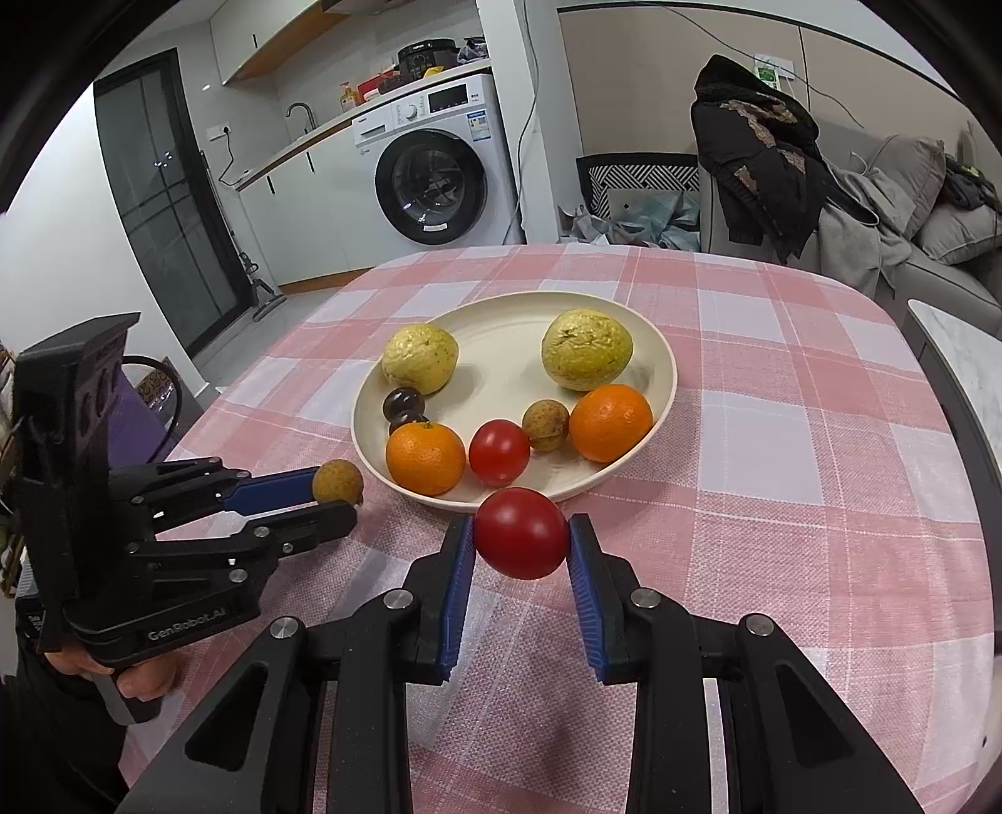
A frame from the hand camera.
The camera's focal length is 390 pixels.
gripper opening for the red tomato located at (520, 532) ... 1.2 inches
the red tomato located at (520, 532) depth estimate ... 4.3 inches
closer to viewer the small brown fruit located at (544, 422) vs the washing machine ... The small brown fruit
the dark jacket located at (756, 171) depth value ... 23.4 inches
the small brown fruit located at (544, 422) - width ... 0.9 inches
